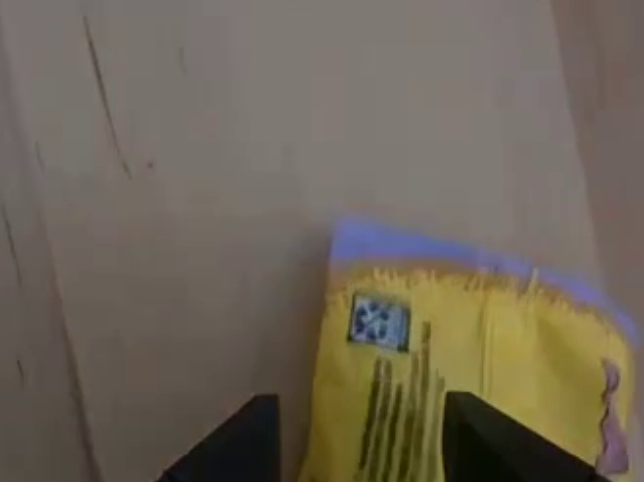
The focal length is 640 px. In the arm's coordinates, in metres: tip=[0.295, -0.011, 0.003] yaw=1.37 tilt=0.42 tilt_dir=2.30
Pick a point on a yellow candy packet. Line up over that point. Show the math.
Yellow candy packet: pixel (449, 318)
Going straight down, the gripper lands at: (348, 416)
Offset right in the image ≈ 0.021 m
Offset up in the image ≈ 0.017 m
Image right, in the arm's axes = (cos(yaw), sin(yaw)) = (cos(1.37), sin(1.37)) = (0.199, 0.980)
Image up, in the arm's axes = (-sin(yaw), cos(yaw)) = (-0.980, 0.199)
Move = offset right * image right + offset up * image up = 0.021 * (0.199, 0.980) + 0.017 * (-0.980, 0.199) = (-0.012, 0.024) m
New position = tip + move = (0.295, -0.011) + (-0.012, 0.024) = (0.283, 0.013) m
Length of the move = sqrt((-0.012)^2 + 0.024^2) = 0.027 m
Already lined up (within 0.02 m)? 0.027 >= 0.02, so no
